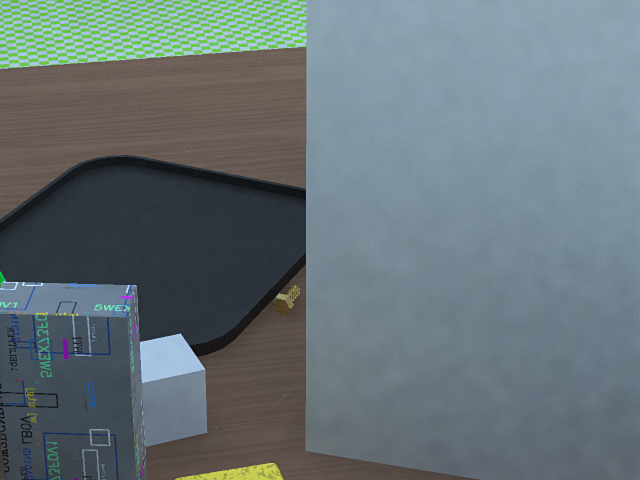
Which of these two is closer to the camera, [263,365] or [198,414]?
[198,414]

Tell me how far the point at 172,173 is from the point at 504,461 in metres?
0.569

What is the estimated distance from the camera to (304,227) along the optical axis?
1479mm

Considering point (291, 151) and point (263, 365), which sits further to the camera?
point (291, 151)

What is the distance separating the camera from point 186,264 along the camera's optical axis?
1414mm

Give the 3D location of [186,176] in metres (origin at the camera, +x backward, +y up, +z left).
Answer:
(-1.573, 0.061, 0.129)

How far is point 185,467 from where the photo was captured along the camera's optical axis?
1152mm

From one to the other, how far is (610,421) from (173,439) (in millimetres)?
314

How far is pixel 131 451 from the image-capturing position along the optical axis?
3.429 ft

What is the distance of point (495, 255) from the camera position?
105.9 centimetres

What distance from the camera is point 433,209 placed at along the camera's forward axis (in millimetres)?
1056

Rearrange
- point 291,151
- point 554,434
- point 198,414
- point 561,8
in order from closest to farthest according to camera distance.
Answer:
point 561,8, point 554,434, point 198,414, point 291,151

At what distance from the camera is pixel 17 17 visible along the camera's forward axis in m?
3.946

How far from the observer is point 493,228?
3.448 feet

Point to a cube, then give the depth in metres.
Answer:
[172, 390], 1.162 metres

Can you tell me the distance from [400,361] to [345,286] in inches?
2.59

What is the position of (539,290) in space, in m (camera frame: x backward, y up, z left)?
(-1.062, -0.033, -0.143)

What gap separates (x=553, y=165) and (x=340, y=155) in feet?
0.453
